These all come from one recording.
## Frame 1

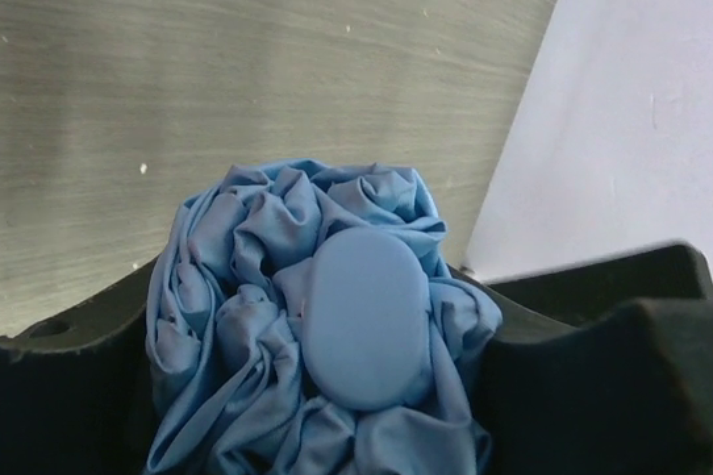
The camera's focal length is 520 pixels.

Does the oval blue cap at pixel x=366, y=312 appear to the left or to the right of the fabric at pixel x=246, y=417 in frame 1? right
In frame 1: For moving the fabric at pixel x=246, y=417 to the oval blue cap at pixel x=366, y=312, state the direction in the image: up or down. up
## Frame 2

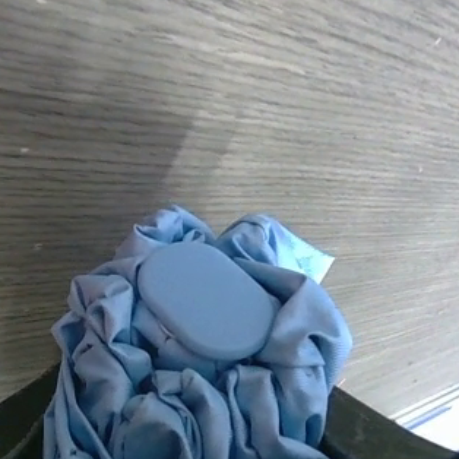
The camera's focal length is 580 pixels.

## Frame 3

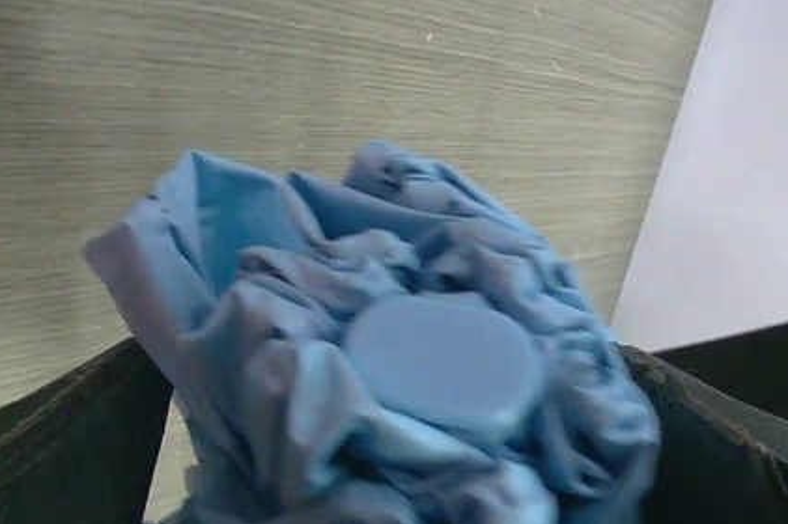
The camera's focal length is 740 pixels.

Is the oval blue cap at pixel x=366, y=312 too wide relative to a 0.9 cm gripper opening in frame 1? Yes
